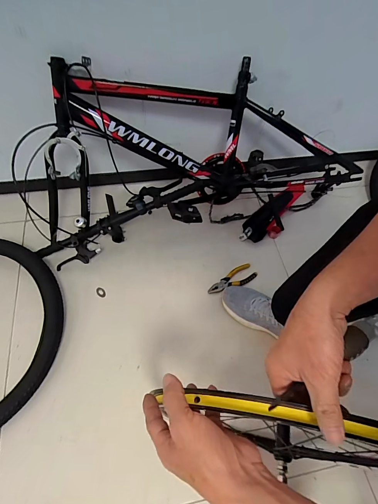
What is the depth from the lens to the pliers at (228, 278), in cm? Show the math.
Opposite edges: (208, 293), (250, 265)
True size parallel to the image plane ~ 15.4 cm
Size in the image = sqrt((250 - 208)**2 + (293 - 265)**2) = 50 px
Focal length ~ 290 px
Distance = focal length * true size / size in the image = 290 * 15.4 / 50 = 89.3 cm
